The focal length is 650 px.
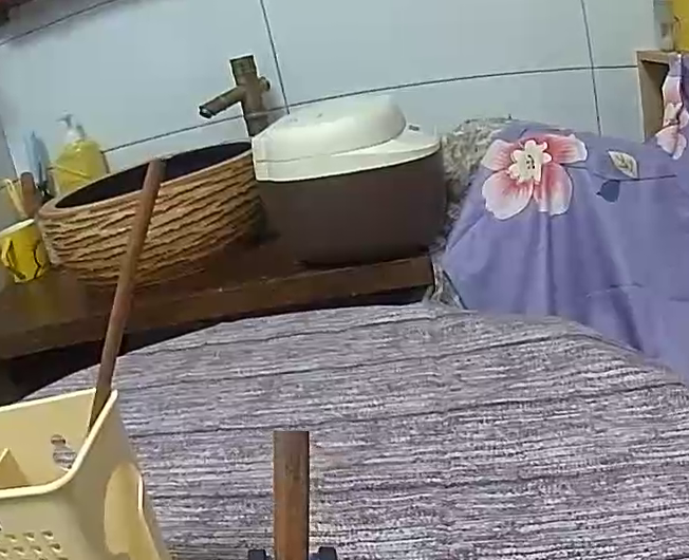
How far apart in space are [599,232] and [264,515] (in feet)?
1.784

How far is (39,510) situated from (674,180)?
83.4 centimetres

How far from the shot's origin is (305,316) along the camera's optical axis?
0.683 metres

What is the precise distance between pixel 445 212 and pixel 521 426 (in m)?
0.449

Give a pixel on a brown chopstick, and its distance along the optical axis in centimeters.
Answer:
(291, 481), 11.4 centimeters

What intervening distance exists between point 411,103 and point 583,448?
928 mm

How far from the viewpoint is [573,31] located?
1143mm

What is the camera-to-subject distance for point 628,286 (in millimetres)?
733

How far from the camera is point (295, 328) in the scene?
0.662 meters

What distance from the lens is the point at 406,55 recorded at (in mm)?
1179

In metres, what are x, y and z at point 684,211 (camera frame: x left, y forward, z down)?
(-0.451, 0.783, -0.108)

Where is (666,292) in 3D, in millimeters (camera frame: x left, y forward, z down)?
(-406, 752, 0)

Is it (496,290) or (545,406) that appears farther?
(496,290)

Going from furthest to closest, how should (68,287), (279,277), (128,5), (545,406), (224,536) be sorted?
(128,5), (68,287), (279,277), (545,406), (224,536)

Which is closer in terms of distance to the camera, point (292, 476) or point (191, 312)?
point (292, 476)

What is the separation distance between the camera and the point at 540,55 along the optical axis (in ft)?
3.818

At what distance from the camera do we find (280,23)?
1160 mm

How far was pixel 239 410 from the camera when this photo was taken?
1.738ft
